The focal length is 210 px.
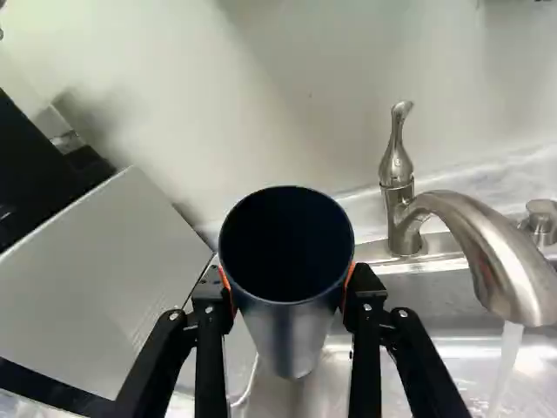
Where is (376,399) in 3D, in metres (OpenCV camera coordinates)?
(0.035, 0.072, 0.081)

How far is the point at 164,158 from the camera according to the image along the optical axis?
1.639 feet

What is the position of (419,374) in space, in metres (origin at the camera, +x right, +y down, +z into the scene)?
(0.059, 0.070, 0.091)

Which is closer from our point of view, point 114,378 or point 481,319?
point 114,378

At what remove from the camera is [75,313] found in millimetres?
309

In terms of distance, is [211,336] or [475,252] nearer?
[211,336]

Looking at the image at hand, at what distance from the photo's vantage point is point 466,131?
0.35 metres

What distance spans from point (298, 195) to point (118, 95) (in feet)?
1.67

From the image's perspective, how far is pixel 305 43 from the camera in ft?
1.04

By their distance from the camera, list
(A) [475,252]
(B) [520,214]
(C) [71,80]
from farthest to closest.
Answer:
1. (C) [71,80]
2. (B) [520,214]
3. (A) [475,252]

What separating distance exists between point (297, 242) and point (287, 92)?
1.021 feet

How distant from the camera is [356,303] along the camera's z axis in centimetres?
12.4

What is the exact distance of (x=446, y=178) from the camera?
385mm

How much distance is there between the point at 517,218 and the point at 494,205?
4.1 centimetres

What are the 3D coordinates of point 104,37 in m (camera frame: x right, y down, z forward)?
(-0.325, -0.321, 0.359)

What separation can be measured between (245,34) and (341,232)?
36.8cm

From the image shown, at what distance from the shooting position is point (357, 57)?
1.038 feet

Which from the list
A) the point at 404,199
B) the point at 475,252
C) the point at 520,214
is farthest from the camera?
the point at 520,214

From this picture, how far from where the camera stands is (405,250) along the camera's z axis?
0.37m

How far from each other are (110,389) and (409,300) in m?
0.54

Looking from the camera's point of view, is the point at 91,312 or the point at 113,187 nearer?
the point at 91,312

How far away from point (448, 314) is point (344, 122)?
41.8cm

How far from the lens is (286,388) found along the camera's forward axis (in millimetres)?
401
